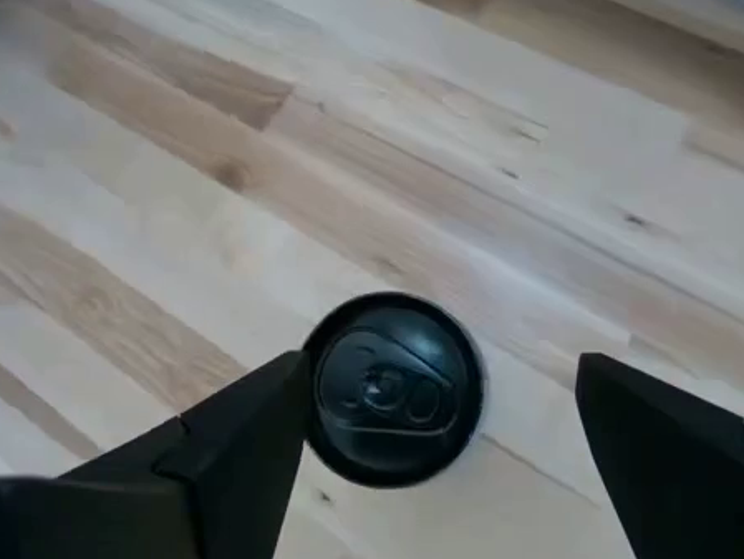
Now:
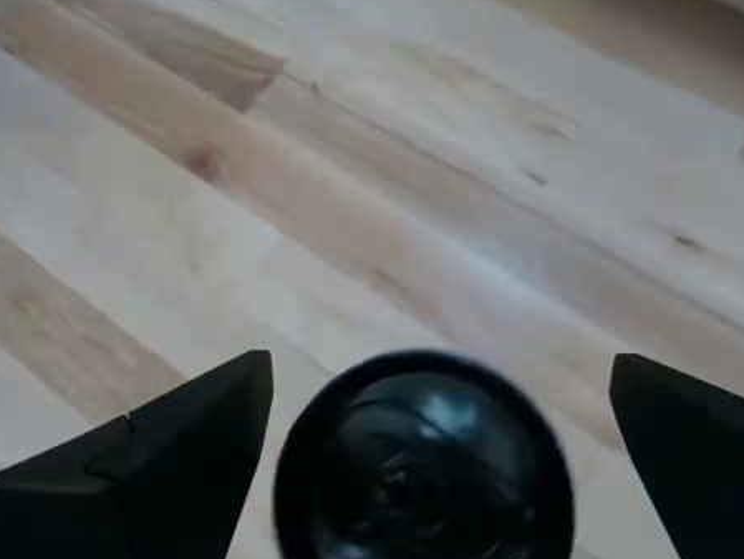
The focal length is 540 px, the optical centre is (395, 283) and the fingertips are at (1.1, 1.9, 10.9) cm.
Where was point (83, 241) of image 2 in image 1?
[136, 245]
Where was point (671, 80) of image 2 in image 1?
[623, 85]
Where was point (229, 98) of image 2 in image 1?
[248, 119]
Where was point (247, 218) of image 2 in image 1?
[270, 219]
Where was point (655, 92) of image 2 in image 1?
[610, 95]
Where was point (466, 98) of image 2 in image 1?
[449, 110]
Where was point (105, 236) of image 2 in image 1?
[153, 240]
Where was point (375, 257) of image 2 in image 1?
[377, 247]
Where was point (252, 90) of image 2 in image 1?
[268, 112]
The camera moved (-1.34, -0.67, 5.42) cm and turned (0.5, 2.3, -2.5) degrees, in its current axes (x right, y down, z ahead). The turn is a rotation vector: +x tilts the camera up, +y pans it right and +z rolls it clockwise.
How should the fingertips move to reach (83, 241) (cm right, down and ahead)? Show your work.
Same point in image 1: (136, 245)
Lens distortion: small
Corrected for the turn = (136, 245) rotated by (-0.5, -2.3, 2.5) degrees = (111, 237)
Parallax in x = 111 − 83 = 28 px
Pixels from centre = 111 − 395 = -284 px
Depth = (focal length × move right − pixels from centre × move ahead) / parallax = (540 × (-1.34) − (-284) × 5.42) / 28 = (-723.6 − (-1539.28)) / 28 = 815.68 / 28 = 29.1 cm
Right of the camera ≈ -17.0 cm
Down from the camera ≈ -2.3 cm
Offset = (right, down, depth) − fingertips = (-17.0, -2.3, 29.1) − (1.1, 1.9, 10.9) = (-18.1, -4.2, 18.2) cm
Would the fingertips close on that exact spot? no
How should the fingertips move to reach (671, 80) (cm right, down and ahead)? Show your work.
Same point in image 1: (623, 85)
Lens distortion: small
Corrected for the turn = (623, 85) rotated by (-0.5, -2.3, 2.5) degrees = (605, 103)
Parallax in x = 605 − 671 = -66 px
Pixels from centre = 605 − 395 = 210 px
Depth = (focal length × move right − pixels from centre × move ahead) / parallax = (540 × (-1.34) − 210 × 5.42) / (-66) = (-723.6 − 1138.2) / (-66) = -1861.8 / (-66) = 28.2 cm
Right of the camera ≈ 14.6 cm
Down from the camera ≈ -10.7 cm
Offset = (right, down, depth) − fingertips = (14.6, -10.7, 28.2) − (1.1, 1.9, 10.9) = (13.5, -12.6, 17.3) cm
Would the fingertips close on that exact spot? no
